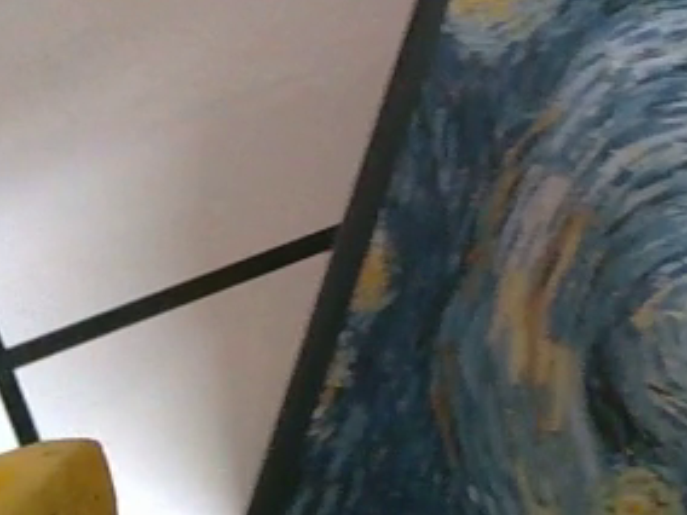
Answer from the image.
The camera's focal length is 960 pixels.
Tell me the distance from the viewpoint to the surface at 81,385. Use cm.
18.1 cm, roughly.
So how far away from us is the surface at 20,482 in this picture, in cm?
I'd estimate 8.6 cm.
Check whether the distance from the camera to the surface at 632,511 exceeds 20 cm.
no
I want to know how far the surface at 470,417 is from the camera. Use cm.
Maybe 10.3 cm.
